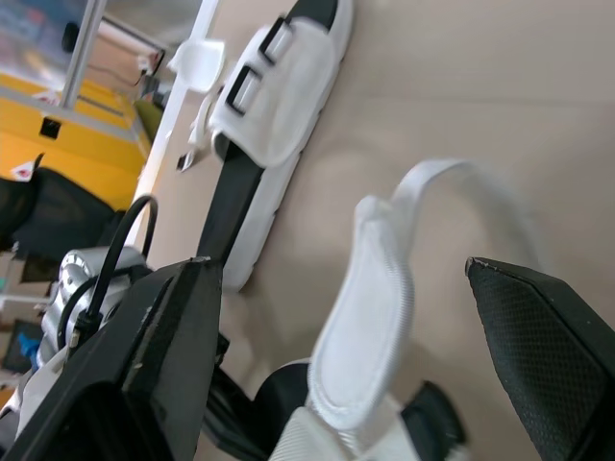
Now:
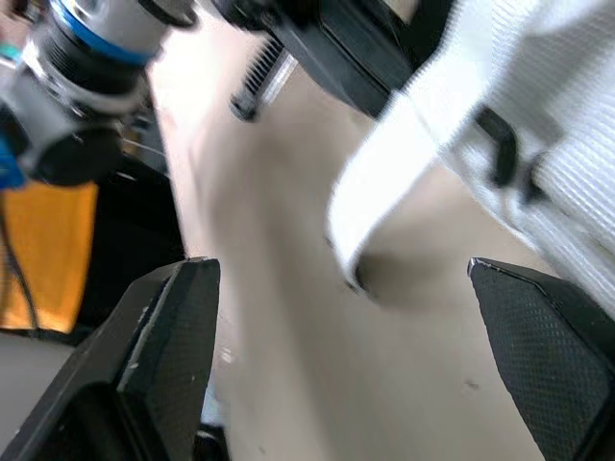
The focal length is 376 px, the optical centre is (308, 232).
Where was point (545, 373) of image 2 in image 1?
on the gripper
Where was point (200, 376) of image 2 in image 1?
on the gripper
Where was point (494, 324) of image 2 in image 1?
on the gripper
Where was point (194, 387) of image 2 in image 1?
on the gripper
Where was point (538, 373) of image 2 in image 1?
on the gripper
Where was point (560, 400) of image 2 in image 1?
on the gripper
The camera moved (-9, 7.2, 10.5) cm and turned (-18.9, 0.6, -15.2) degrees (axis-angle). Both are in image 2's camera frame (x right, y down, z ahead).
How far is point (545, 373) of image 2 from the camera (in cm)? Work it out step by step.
Same point in image 1: it moves with the camera, so can't triangulate
Depth ≈ 7.0 cm
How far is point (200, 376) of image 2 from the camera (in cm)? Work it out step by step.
Same point in image 1: it moves with the camera, so can't triangulate
Depth ≈ 7.7 cm
